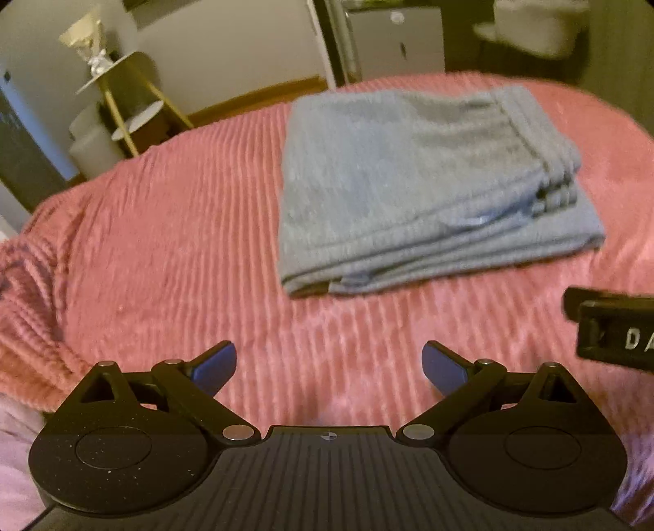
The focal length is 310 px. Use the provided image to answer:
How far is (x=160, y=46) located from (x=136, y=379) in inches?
85.62

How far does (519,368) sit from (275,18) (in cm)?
192.5

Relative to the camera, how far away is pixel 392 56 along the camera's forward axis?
1129mm

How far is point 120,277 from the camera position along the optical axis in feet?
1.146

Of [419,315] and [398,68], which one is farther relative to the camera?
[398,68]

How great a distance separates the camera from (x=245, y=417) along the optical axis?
22.7 cm

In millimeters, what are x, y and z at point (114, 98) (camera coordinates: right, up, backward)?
(-1516, 1194, -1498)

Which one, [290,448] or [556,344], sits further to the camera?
[556,344]

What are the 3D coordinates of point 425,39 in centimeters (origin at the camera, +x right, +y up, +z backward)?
(42.2, 102.3, -104.1)

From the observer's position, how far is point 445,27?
1015mm

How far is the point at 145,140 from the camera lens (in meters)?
1.635

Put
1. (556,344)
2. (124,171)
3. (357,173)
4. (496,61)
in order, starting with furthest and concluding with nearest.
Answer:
(496,61) > (124,171) > (357,173) > (556,344)

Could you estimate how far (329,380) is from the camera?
234 millimetres

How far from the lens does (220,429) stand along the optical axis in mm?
62

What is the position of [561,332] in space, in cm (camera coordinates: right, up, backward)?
(19.8, -5.5, -20.6)

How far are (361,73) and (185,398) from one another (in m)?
1.505

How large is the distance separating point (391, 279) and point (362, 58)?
1315 mm

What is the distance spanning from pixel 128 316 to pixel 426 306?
330 millimetres

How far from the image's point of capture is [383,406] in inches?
8.47

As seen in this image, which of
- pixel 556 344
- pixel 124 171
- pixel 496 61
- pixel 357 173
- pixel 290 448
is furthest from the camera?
pixel 496 61

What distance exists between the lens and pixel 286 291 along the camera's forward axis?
0.892 feet

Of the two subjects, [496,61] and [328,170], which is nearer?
[328,170]

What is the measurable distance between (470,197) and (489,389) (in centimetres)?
19.0
